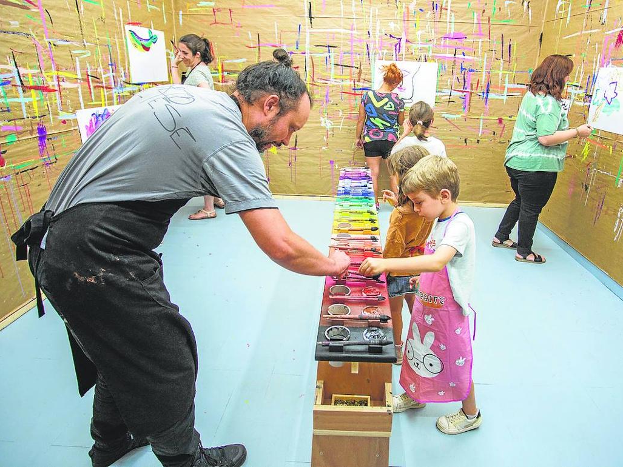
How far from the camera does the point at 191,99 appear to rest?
109cm

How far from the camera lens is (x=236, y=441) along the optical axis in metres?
1.67

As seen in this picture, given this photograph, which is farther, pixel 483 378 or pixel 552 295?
pixel 552 295

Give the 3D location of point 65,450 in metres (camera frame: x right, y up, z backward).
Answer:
(-0.93, -0.82, -1.63)

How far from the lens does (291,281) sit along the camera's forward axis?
2.91m

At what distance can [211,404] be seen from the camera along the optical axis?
1.85 m

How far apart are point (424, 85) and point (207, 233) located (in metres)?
2.62

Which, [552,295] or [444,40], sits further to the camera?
[444,40]

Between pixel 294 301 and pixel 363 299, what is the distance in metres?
1.23

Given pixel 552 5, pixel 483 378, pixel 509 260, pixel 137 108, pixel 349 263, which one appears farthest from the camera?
pixel 552 5

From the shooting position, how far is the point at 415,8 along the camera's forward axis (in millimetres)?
4062

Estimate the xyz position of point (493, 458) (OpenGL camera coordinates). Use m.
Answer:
(0.69, -0.86, -1.58)

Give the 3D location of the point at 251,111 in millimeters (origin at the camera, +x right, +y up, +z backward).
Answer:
(-172, 352, -1224)

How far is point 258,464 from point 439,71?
3943mm

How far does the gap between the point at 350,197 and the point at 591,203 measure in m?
2.03

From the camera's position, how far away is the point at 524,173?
123 inches

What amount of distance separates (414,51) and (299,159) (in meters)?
1.61

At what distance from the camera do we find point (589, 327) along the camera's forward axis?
2.42 m

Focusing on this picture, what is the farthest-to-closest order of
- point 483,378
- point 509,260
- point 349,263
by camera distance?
point 509,260 > point 483,378 > point 349,263

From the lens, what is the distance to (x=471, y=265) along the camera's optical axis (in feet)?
4.86

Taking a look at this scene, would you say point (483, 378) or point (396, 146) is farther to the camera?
point (396, 146)

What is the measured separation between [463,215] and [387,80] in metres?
2.45

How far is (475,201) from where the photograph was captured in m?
4.60
